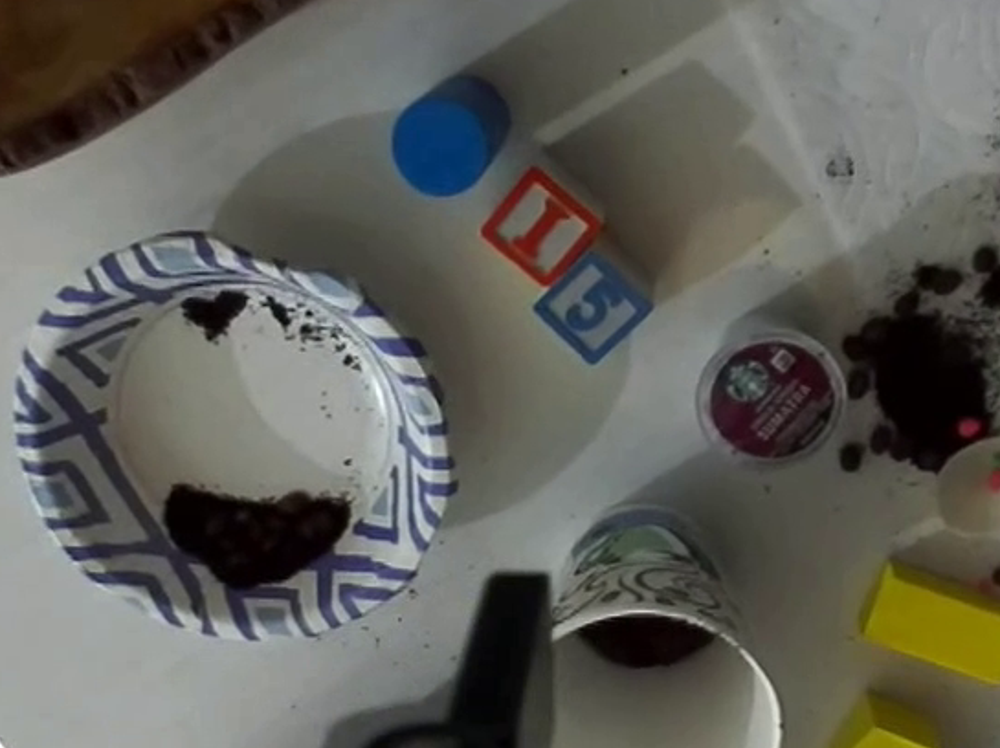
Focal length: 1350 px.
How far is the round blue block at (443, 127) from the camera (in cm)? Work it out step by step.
Actual size: about 2.8 cm
Edges: (416, 101), (485, 169)
Apparent size = sqrt((485 - 416)^2 + (169 - 101)^2) = 97 px
Depth = focal length * actual size / apparent size = 1350 * 2.8 / 97 = 39.0 cm
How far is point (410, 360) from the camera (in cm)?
44.5
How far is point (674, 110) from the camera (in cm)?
45.3
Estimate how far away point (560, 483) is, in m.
0.505
